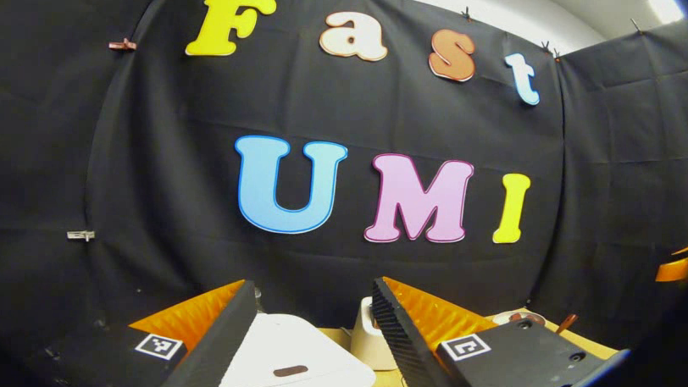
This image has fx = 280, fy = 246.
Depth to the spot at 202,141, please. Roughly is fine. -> 71 cm
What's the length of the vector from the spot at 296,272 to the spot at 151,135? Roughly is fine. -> 66 cm
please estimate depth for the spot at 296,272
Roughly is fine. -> 78 cm
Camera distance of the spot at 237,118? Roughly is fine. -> 74 cm
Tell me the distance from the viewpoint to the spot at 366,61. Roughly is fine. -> 83 cm
